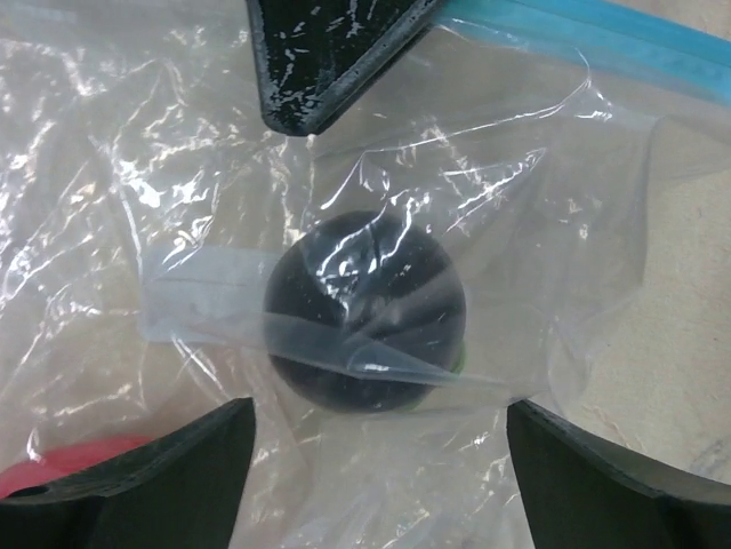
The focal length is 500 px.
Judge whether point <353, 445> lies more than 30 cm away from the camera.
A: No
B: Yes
A
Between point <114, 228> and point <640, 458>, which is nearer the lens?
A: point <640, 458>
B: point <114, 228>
A
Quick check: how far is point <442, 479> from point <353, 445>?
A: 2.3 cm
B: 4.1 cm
B
